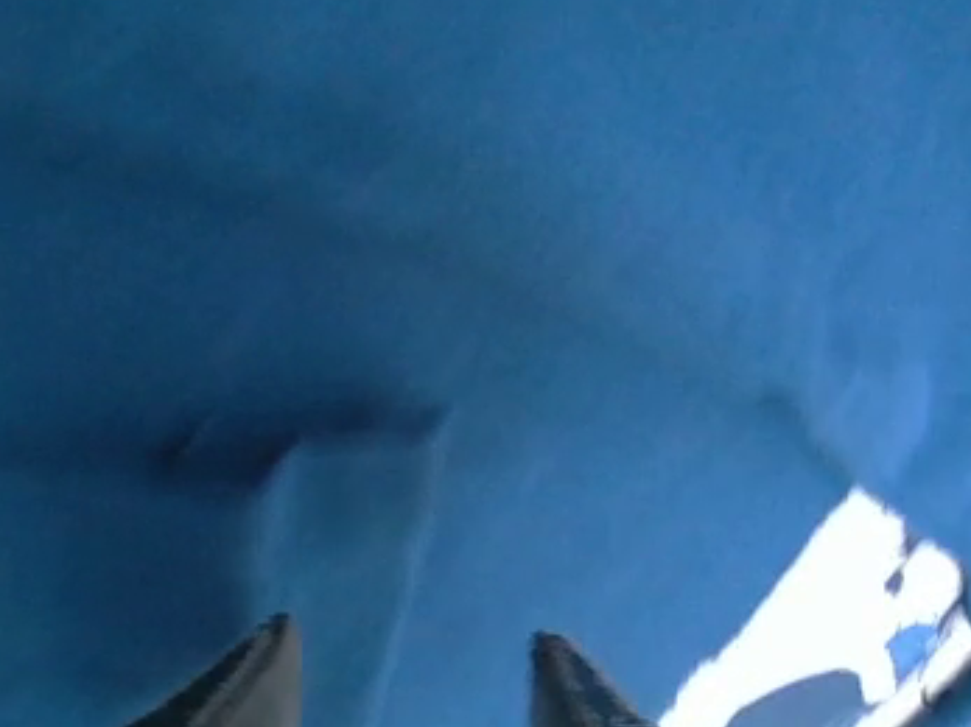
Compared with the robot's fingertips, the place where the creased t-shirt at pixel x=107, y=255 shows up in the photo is higher.
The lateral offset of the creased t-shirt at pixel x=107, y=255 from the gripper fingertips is 1.3 in left.
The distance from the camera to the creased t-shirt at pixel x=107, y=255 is 4.9 in.
